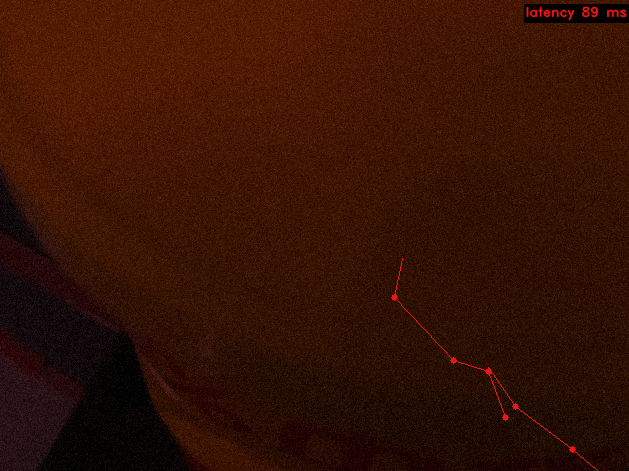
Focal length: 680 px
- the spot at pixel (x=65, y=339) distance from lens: 1164 mm.
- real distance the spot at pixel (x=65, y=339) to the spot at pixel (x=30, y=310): 100 mm.
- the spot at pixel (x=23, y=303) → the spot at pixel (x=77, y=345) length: 154 mm.
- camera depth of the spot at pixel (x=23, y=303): 1216 mm.
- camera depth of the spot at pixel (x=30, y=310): 1207 mm.
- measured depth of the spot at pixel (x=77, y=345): 1144 mm.
